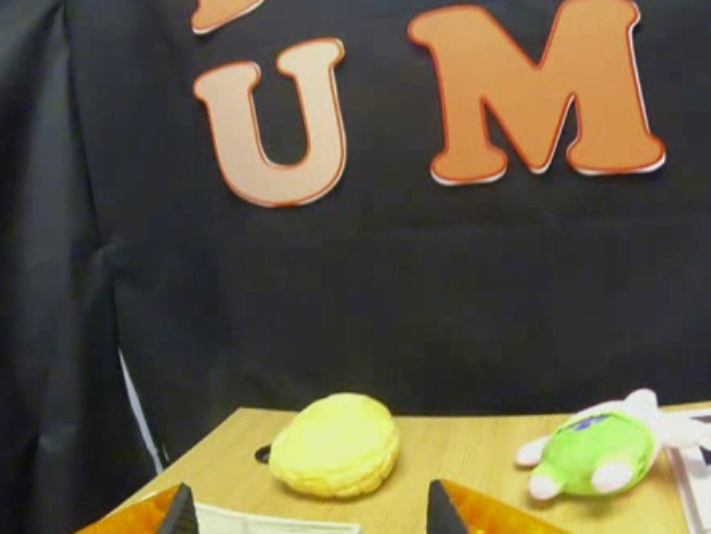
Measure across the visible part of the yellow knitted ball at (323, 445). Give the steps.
True size ≈ 15.1 cm
Edges: (271, 445), (398, 445)
Apparent size = 398 - 271 = 127 px
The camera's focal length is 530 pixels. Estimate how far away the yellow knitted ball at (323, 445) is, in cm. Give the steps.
Depth = focal length · true size / apparent size = 530 · 15.1 / 127 = 63.0 cm
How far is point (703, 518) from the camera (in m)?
0.349
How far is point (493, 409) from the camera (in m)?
0.839
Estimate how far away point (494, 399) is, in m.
0.834
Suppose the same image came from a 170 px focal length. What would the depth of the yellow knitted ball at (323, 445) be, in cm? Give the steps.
Depth = focal length · true size / apparent size = 170 · 15.1 / 127 = 20.2 cm
